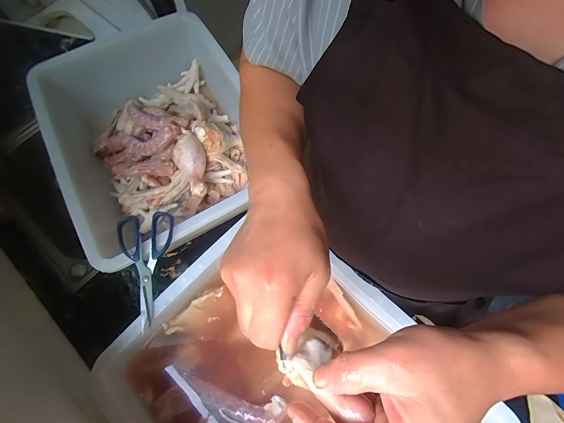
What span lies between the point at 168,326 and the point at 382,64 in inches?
19.28

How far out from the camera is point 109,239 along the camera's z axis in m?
0.688

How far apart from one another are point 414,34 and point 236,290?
20.4 centimetres

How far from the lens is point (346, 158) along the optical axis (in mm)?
286

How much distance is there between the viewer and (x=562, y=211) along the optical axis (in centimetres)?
19.5

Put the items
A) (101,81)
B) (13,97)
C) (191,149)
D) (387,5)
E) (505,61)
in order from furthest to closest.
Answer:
(13,97) > (101,81) > (191,149) > (387,5) > (505,61)

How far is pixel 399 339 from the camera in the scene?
0.631ft

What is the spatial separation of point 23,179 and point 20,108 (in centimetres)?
20.3

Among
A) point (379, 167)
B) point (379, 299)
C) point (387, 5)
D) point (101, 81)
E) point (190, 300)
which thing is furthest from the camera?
point (101, 81)

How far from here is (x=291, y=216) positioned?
0.768 ft

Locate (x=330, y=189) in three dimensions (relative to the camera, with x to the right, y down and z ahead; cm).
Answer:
(5.1, -2.4, 32.4)

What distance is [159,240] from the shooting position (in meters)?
0.512

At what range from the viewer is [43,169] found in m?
0.845

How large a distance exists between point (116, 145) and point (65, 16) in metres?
1.898

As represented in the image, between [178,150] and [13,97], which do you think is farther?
[13,97]

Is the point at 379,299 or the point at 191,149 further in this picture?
the point at 191,149

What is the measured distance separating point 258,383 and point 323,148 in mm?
386

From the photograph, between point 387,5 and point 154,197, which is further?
point 154,197

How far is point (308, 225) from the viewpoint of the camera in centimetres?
23.3

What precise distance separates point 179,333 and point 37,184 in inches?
24.66

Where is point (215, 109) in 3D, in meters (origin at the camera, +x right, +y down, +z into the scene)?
(-0.167, -0.254, 0.772)

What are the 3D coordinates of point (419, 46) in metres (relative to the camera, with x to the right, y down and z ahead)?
(0.085, -0.101, 0.190)

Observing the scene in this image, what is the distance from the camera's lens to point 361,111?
0.817ft
